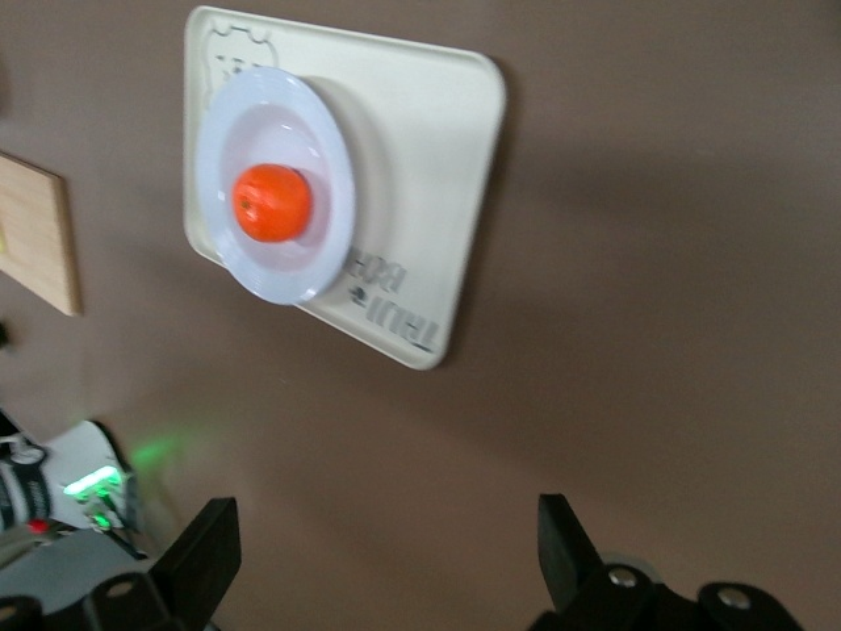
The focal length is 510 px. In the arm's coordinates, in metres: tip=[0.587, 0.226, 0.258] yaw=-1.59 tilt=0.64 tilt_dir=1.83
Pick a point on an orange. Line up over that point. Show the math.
Orange: pixel (270, 196)
Spot straight below the gripper: (614, 317)
Error right in the image ≈ -0.300 m
Error up in the image ≈ 0.082 m
Image right, in the arm's axes = (cos(yaw), sin(yaw)) = (cos(-1.59), sin(-1.59)) = (-0.019, -1.000)
Image up, in the arm's axes = (-sin(yaw), cos(yaw)) = (1.000, -0.019)
Move = error right × image right + error up × image up = -0.300 × (-0.019, -1.000) + 0.082 × (1.000, -0.019) = (0.088, 0.298) m
Goal = tip + move = (0.587, 0.226) + (0.088, 0.298) = (0.675, 0.524) m
Length of the move = √(0.088² + 0.298²) = 0.311 m
Lined up before the move (within 0.02 m)? 0.311 ≥ 0.02, so no
